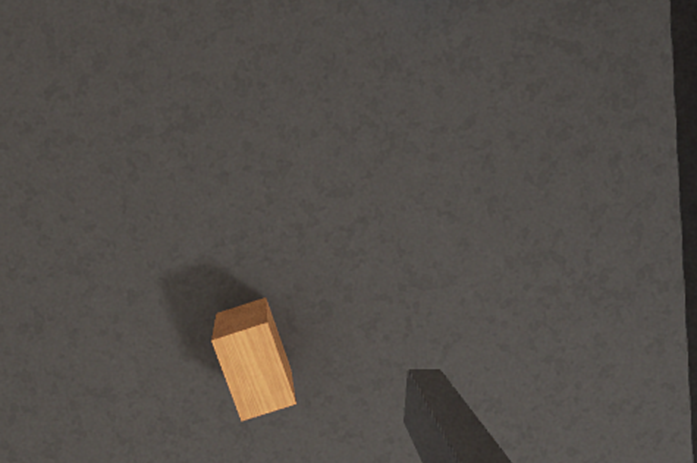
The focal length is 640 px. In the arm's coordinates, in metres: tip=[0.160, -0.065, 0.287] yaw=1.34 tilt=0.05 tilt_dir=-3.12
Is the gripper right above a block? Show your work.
Block: pixel (253, 359)
Going straight down, the gripper lands at: (235, 196)
Error right in the picture ≈ 0.013 m
Error up in the picture ≈ -0.096 m
Picture right, in the arm's axes = (cos(yaw), sin(yaw)) = (cos(1.34), sin(1.34)) = (0.229, 0.973)
Picture up, in the arm's axes = (-sin(yaw), cos(yaw)) = (-0.973, 0.229)
Move = error right × picture right + error up × picture up = 0.013 × (0.229, 0.973) + (-0.096) × (-0.973, 0.229) = (0.096, -0.009) m
Goal = tip + move = (0.160, -0.065) + (0.096, -0.009) = (0.256, -0.074) m
Length of the move = √(0.096² + (-0.009)²) = 0.096 m
Lined up (within 0.02 m)? 0.096 ≥ 0.02, so no
